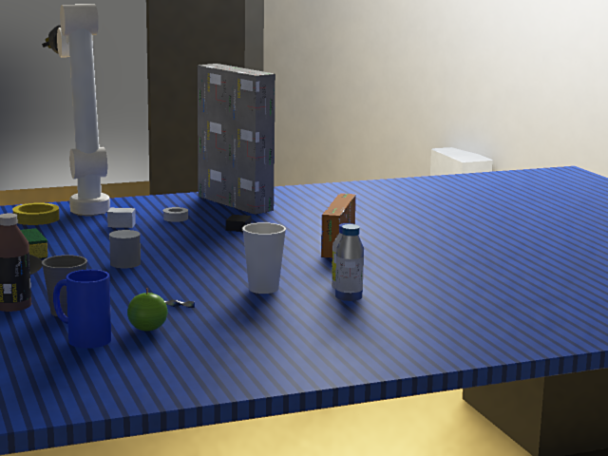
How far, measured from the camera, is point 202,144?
2.654 metres

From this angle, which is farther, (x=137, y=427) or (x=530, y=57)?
(x=530, y=57)

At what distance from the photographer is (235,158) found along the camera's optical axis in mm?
2571

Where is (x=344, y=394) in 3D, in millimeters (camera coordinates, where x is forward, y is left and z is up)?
(1631, -58, -239)

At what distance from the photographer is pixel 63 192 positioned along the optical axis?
660.7cm

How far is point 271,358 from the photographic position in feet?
5.668

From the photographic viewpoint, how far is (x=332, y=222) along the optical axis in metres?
2.219

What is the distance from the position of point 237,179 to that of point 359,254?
66.7 centimetres

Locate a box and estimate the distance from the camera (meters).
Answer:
(236, 137), 2.555 meters

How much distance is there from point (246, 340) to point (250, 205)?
793 mm

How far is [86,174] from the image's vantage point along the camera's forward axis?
2501mm

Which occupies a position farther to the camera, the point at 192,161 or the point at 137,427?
the point at 192,161

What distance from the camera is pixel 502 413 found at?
11.888 feet

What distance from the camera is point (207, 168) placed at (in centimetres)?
265.5

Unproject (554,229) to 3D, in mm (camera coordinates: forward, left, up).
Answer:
(2475, -545, -3)

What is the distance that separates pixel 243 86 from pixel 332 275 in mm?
624

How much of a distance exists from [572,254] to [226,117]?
82.4cm

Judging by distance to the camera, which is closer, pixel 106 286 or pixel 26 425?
pixel 26 425
